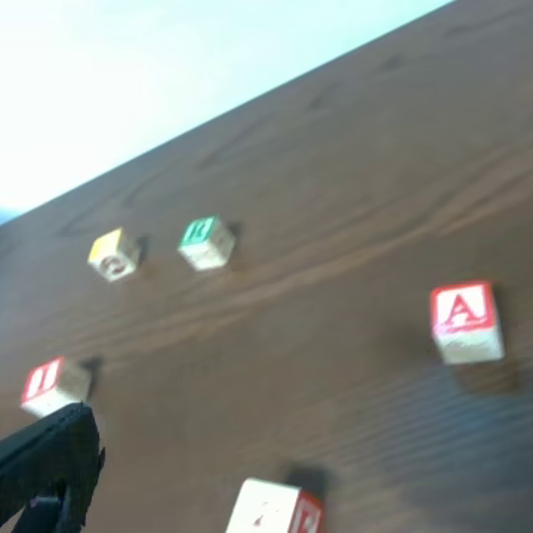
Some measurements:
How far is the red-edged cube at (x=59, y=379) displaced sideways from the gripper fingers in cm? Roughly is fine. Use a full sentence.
Compared with the fingertips, the red-edged cube at (x=59, y=379) sits off to the side by 19 cm to the left.
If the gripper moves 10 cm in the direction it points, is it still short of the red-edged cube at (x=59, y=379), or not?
yes
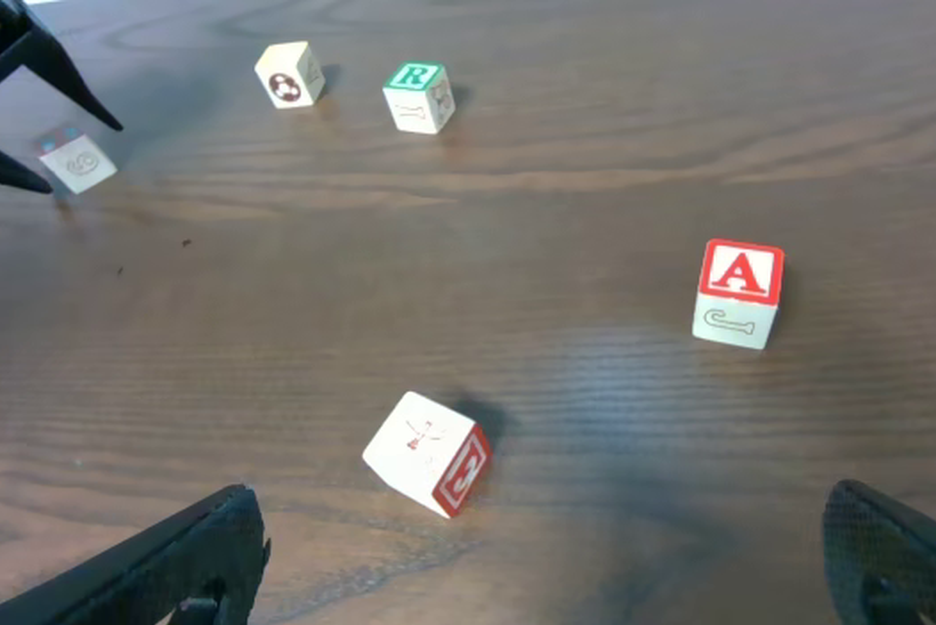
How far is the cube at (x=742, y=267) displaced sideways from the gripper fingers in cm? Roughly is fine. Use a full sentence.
Compared with the fingertips, the cube at (x=742, y=267) sits off to the side by 8 cm to the right.
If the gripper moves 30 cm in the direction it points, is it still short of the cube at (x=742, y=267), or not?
no
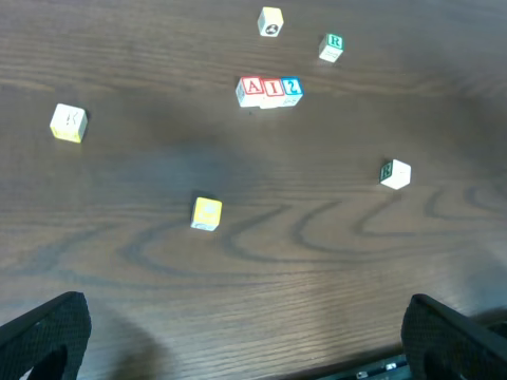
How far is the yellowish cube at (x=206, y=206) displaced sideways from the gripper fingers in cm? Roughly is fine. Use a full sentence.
Compared with the fingertips, the yellowish cube at (x=206, y=206) sits off to the side by 4 cm to the left.
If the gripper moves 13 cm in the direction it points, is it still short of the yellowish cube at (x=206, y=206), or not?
yes
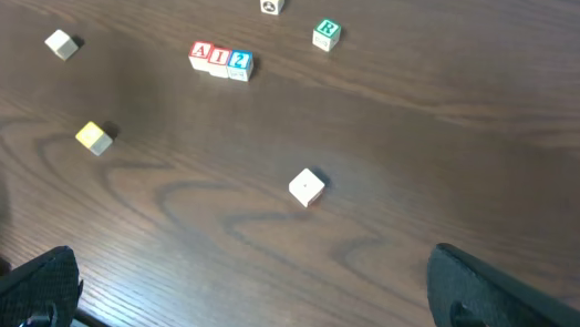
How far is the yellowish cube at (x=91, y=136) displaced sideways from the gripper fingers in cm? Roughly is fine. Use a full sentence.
Compared with the fingertips, the yellowish cube at (x=91, y=136) sits off to the side by 21 cm to the left.
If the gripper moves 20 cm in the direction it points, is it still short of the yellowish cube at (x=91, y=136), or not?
yes
